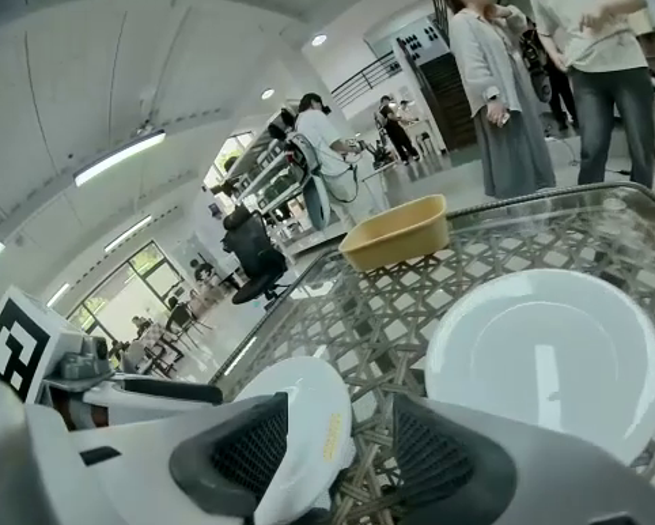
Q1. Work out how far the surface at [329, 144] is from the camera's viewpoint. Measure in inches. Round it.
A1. 61 inches from the camera.

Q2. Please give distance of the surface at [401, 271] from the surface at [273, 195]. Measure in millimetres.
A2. They're about 3096 millimetres apart.

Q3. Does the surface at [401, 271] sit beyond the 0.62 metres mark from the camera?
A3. No.

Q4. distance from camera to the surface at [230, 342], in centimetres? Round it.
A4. Looks like 226 centimetres.

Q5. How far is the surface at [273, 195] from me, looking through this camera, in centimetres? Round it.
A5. Close to 305 centimetres.

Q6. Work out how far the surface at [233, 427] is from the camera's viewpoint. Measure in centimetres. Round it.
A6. Close to 5 centimetres.

